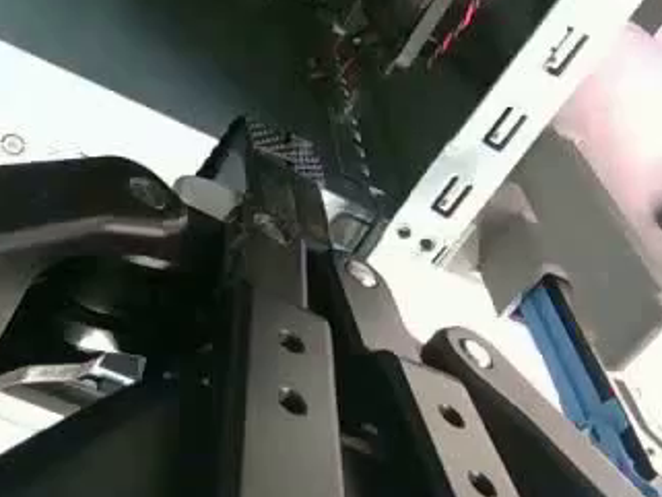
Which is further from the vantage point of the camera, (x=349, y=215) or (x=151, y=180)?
(x=349, y=215)

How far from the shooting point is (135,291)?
10.7cm

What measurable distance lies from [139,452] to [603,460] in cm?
6.2

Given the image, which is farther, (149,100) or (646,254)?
(646,254)

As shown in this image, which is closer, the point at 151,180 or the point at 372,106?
the point at 151,180

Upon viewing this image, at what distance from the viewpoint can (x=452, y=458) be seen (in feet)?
0.289

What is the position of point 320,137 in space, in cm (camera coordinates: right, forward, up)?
(-0.3, 25.0, 3.4)

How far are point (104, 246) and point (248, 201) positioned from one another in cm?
3.5

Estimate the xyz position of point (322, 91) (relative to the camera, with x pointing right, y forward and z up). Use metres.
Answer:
(-0.003, 0.275, 0.052)

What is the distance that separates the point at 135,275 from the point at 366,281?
0.039 metres

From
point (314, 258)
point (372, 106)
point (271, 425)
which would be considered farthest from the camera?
point (372, 106)

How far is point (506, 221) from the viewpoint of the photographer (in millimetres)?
420

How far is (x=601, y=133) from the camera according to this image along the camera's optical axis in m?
0.397

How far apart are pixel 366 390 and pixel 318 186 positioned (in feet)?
0.179

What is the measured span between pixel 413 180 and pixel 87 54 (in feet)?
0.305

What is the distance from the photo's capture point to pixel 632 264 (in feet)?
1.026

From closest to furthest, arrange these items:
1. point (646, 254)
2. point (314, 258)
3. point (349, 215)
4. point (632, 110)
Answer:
point (314, 258) < point (349, 215) < point (646, 254) < point (632, 110)

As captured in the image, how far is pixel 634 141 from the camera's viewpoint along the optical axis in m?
0.401

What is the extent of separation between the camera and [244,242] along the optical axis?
11.5 centimetres

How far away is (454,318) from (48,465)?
15.86 inches

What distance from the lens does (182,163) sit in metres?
0.218

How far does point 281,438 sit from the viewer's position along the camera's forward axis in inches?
3.07

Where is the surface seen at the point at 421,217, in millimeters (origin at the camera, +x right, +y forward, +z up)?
(23, 218, 8)
